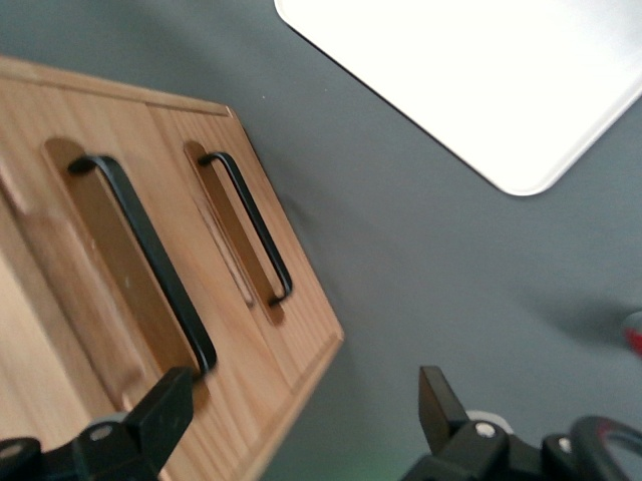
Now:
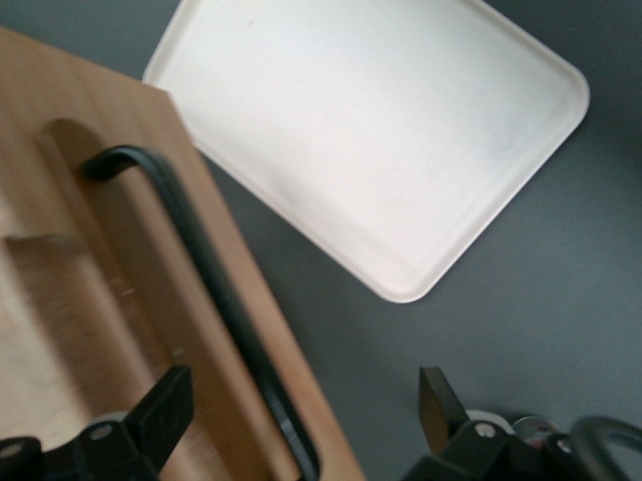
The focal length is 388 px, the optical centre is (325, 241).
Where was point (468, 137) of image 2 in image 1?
[608, 24]
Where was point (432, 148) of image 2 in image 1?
[567, 39]
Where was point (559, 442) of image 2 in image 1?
on the gripper
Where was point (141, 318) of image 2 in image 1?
moved
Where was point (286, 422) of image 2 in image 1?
moved
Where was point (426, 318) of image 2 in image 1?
[546, 213]
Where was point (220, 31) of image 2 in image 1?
out of view
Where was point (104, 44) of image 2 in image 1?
out of view
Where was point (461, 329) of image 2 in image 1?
[582, 224]
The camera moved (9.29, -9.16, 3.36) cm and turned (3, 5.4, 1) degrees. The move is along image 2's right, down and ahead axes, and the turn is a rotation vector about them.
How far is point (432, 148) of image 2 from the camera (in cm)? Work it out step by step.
Same point in image 1: (567, 39)
Lens distortion: small
Corrected for the turn = (567, 39) rotated by (-3, -5.4, -1) degrees = (511, 70)
Disparity in x = 511 - 432 = 79 px
Pixels from centre = 511 - 325 = 186 px
Depth = (focal length * move right - pixels from centre * move ahead) / disparity = (388 * 9.29 - 186 * 3.36) / 79 = (3604.52 - 624.96) / 79 = 2979.56 / 79 = 37.7 cm
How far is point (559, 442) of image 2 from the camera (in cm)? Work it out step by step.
Same point in image 1: it moves with the camera, so can't triangulate
Estimated depth: about 9.0 cm
